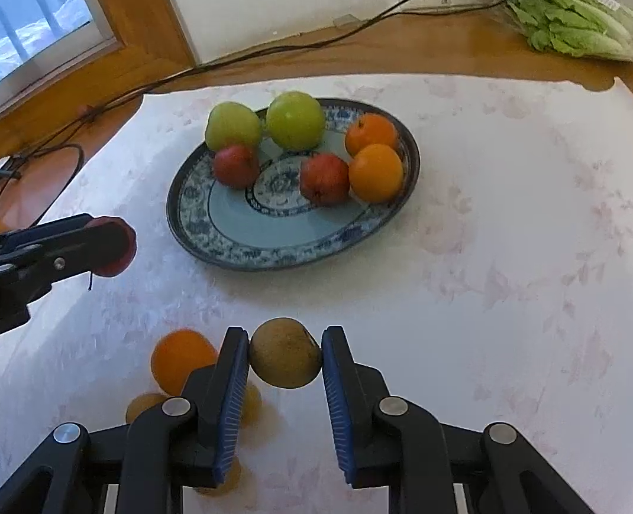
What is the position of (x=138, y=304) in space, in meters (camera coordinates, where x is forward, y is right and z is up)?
(0.214, -0.114, -0.032)

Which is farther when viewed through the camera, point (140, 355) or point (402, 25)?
point (402, 25)

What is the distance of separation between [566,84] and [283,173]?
30.6 centimetres

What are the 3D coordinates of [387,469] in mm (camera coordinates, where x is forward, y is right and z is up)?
(68, 16, -46)

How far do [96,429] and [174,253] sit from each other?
128 millimetres

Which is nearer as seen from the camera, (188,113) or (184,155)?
(184,155)

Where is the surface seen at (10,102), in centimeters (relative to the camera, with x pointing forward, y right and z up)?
(46.4, -58.0, 29.4)

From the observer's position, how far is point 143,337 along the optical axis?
198 mm

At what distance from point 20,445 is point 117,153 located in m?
0.31

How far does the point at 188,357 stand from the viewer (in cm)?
15.3

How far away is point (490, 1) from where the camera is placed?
0.45 metres

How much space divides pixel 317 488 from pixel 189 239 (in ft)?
0.53

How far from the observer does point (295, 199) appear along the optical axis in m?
0.24

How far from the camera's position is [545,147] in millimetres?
229

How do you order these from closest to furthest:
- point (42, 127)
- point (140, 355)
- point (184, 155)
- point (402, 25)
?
point (140, 355)
point (184, 155)
point (402, 25)
point (42, 127)

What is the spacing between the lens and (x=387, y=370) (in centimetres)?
16.4

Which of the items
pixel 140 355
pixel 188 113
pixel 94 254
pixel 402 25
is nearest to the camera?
pixel 94 254

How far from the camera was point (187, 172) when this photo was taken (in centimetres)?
26.3

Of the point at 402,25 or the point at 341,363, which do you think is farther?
the point at 402,25

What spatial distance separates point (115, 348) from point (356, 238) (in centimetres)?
16.0

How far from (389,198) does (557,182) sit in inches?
4.94

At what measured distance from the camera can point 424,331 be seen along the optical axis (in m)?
0.17

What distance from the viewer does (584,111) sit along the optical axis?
0.24 meters
